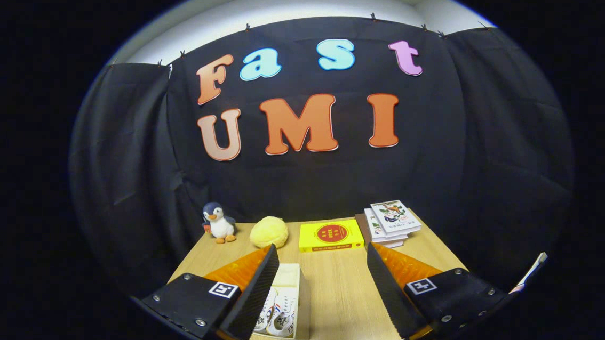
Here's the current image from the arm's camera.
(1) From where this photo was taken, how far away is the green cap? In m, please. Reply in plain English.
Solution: I can't find the green cap in this picture.
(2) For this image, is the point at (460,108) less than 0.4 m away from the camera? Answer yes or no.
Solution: no
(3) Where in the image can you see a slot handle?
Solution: There isn't a slot handle in this view.
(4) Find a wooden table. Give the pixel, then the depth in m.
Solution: (341,291), 0.408 m
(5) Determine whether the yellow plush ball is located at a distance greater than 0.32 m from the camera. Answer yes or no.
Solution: yes
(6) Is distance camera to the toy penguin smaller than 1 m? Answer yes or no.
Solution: yes
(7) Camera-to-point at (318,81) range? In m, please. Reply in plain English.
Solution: The camera sees the point at (318,81) at a depth of 0.780 m.
